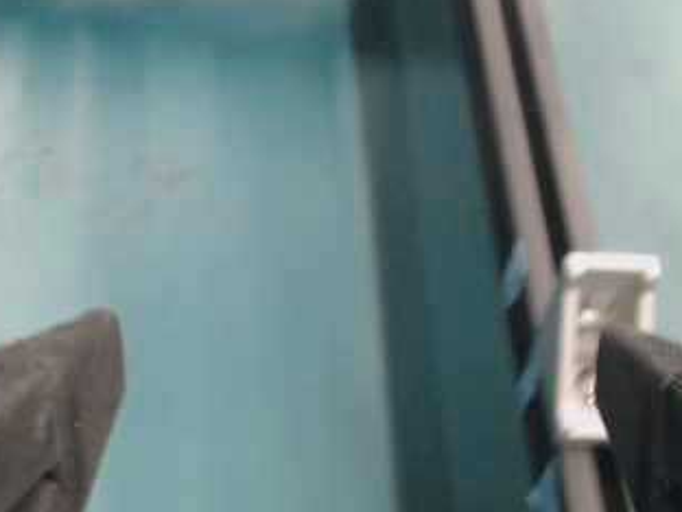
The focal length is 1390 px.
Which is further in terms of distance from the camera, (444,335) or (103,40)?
(103,40)

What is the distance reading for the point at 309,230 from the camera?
1.207 ft

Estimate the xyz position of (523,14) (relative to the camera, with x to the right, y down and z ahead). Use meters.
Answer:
(0.050, -0.066, 0.383)

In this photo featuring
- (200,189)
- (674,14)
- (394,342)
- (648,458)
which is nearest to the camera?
(648,458)

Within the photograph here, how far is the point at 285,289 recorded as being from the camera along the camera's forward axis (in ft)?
1.157

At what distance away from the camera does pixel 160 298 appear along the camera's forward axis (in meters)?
0.346

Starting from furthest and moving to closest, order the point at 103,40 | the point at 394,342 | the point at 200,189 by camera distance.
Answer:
1. the point at 103,40
2. the point at 200,189
3. the point at 394,342

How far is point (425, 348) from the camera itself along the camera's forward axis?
345 mm

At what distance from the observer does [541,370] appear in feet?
0.982

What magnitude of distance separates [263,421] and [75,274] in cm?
6.3

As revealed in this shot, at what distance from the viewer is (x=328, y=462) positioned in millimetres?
318

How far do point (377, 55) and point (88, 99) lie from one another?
3.45 inches

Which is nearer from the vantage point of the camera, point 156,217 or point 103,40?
point 156,217

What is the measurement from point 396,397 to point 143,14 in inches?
6.09

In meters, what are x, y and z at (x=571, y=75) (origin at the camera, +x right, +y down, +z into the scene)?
(0.070, -0.055, 0.426)

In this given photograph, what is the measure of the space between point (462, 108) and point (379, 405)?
11.3 centimetres

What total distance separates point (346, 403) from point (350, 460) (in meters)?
0.016

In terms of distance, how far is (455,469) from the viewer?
1.054ft

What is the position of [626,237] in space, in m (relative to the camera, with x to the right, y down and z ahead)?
(0.078, -0.005, 0.382)

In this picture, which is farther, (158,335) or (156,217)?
(156,217)

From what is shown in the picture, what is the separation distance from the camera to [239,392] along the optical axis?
0.329 m

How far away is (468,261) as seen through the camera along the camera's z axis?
36.7 centimetres

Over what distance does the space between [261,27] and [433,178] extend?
7.7cm
